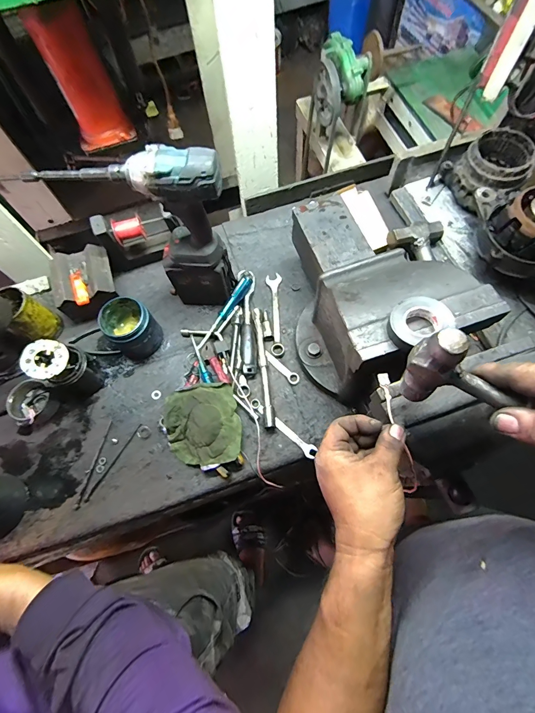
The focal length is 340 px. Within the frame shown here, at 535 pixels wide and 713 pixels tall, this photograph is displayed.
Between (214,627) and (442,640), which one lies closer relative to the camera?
(442,640)

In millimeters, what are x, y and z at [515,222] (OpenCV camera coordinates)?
(427, -232, 585)

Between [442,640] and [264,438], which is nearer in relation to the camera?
[442,640]

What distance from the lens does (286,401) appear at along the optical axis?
66.4 centimetres

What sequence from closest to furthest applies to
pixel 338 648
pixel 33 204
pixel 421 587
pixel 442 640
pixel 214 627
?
pixel 442 640 < pixel 338 648 < pixel 421 587 < pixel 214 627 < pixel 33 204

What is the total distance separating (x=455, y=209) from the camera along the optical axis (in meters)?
0.766

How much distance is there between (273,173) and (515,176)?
1.757 ft

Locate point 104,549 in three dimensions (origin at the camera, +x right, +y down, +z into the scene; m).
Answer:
(-0.459, 0.542, 0.953)

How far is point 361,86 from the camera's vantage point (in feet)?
2.710

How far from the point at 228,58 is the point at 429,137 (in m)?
0.688

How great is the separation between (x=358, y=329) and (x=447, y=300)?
0.381 ft

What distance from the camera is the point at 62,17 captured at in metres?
0.588

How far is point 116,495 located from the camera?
0.631 meters

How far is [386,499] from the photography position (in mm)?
305

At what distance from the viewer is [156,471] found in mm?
639

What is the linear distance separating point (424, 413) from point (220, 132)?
1.051 m

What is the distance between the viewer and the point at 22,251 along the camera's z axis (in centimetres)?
84.5

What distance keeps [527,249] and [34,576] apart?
0.848 metres

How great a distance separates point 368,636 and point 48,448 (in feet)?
2.101

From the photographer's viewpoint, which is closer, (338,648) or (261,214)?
(338,648)

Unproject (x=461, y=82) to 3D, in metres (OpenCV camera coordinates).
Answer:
(0.568, -0.801, 0.993)

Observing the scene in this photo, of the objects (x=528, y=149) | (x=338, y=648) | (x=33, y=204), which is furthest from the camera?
(x=33, y=204)

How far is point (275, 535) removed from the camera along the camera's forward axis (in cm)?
125.6
